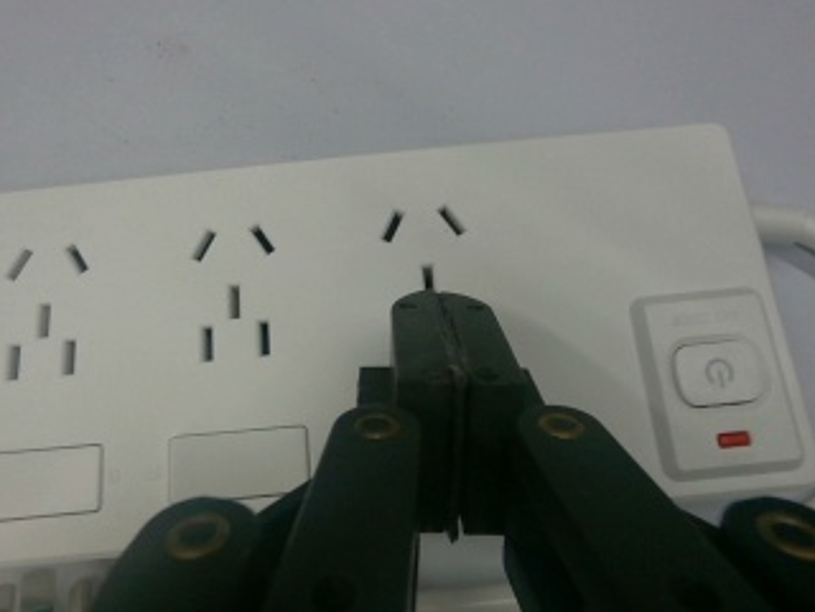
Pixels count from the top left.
A curtain drawn sideways across the camera's view hides the power button near (716,365) sooner than the power strip. Was it drawn from the left or right?
A: left B: right
B
To correct an aim that landed on the power strip when the power button near (716,365) was the target, which way in the image should it move, right or left?
A: left B: right
B
